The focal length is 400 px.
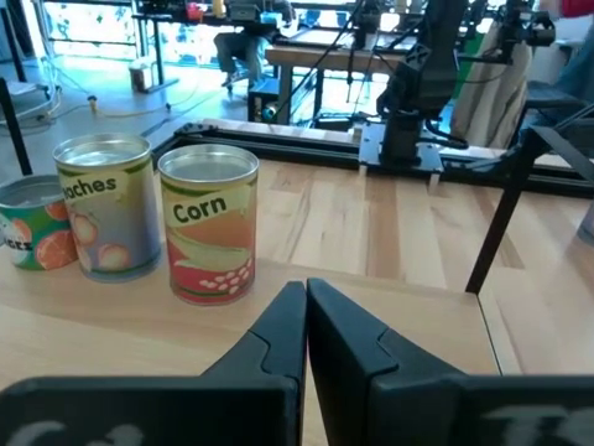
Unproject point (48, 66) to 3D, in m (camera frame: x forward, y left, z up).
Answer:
(3.688, 2.401, 1.516)

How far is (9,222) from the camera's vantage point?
284 millimetres

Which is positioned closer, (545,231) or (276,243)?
(276,243)

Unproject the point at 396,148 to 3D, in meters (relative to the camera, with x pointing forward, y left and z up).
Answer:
(0.635, -0.153, 0.116)

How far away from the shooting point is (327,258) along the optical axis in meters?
0.432

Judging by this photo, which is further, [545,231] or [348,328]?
[545,231]

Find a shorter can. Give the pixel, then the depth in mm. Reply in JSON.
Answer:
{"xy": [29, 222], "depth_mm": 285}

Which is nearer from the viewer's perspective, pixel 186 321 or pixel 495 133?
pixel 186 321

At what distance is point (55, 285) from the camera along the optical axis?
294 millimetres

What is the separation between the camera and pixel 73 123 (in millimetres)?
3146

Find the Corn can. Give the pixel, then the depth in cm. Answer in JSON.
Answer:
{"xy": [209, 223], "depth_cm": 25.6}

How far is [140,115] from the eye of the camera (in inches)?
130.72

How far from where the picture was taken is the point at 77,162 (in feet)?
0.848

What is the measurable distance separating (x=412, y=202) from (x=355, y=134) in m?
0.244

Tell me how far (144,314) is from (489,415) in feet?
0.904

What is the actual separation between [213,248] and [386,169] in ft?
1.390

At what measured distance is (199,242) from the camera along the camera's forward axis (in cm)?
26.2

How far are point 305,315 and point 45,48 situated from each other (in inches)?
185.96

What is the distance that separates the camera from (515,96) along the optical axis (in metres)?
1.970
